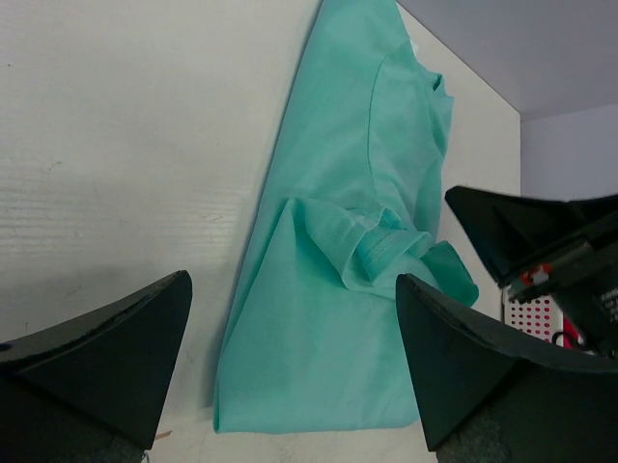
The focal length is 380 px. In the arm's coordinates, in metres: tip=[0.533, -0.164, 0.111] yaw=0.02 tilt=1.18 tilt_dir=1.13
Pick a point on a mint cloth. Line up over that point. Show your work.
Mint cloth: at (312, 361)
Where the gripper would land: (179, 275)
Offset right in the picture: about 0.082 m
Offset up in the picture: about -0.056 m
Picture right, in the arm's axes = (cos(yaw), sin(yaw)) = (cos(0.02), sin(0.02)) = (1.000, 0.020)
Picture up, in the arm's axes = (-sin(yaw), cos(yaw)) = (-0.020, 1.000)
Move = offset right * picture right + offset up * picture up = 0.082 * (1.000, 0.020) + (-0.056) * (-0.020, 1.000) = (0.083, -0.054) m
Goal = tip + move = (0.533, -0.164) + (0.083, -0.054) = (0.616, -0.218) m
Length of the move = sqrt(0.083^2 + (-0.054)^2) = 0.099 m
Lined up to begin with (within 0.02 m)? 0.099 >= 0.02, so no
